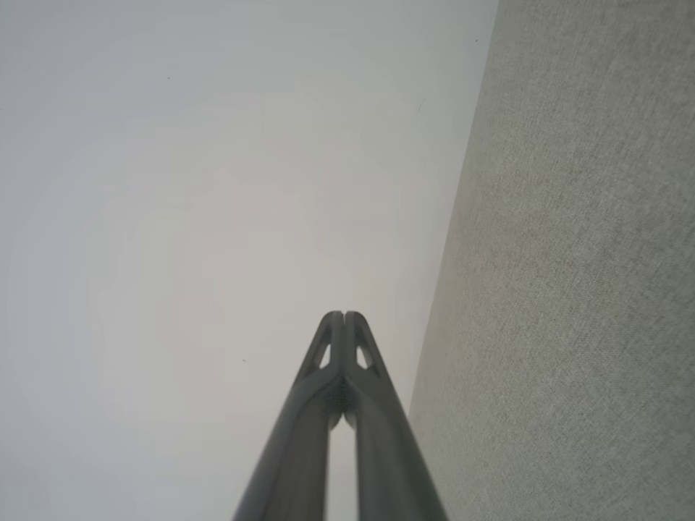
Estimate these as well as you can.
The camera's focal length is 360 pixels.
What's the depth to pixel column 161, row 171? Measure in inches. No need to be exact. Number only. 22
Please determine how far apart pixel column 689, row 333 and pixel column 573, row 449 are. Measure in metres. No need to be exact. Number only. 0.08
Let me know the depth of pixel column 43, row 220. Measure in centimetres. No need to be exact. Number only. 51
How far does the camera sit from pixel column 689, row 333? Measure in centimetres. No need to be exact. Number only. 12
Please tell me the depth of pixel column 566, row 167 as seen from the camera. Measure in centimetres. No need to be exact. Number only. 18
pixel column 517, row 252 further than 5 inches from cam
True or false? true
